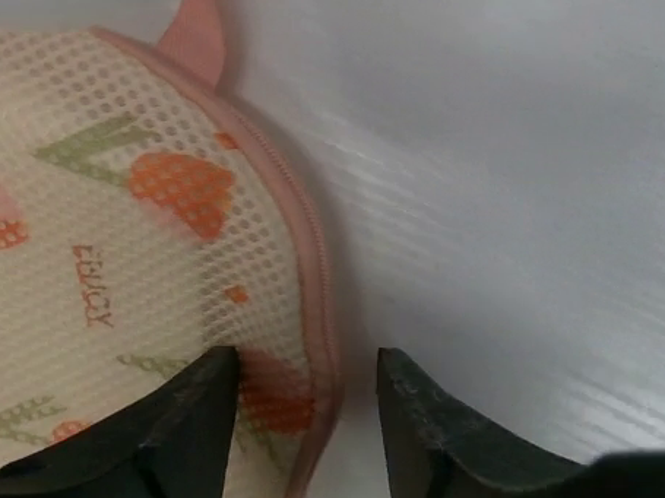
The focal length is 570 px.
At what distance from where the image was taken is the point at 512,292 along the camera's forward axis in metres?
0.13

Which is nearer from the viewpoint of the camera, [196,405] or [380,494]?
[196,405]

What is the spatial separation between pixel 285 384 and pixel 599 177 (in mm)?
84

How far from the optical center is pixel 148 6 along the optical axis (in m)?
0.15

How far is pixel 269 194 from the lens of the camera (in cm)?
12.8

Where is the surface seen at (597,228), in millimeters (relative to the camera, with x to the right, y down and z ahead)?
(58, -4, 126)

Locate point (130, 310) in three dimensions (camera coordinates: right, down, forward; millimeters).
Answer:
(-49, 15, 137)

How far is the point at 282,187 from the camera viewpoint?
0.426ft

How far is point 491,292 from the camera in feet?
0.45

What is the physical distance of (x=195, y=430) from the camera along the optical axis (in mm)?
105

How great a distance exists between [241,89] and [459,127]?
0.180 feet

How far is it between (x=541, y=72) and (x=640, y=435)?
0.09 meters

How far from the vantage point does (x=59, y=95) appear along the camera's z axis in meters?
0.13

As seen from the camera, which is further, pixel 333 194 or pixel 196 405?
pixel 333 194

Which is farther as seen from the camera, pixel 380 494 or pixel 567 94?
pixel 380 494

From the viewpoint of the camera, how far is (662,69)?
0.12 m

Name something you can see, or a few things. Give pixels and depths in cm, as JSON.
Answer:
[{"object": "bag", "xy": [47, 231], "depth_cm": 13.7}]

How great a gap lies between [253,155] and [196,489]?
0.07m
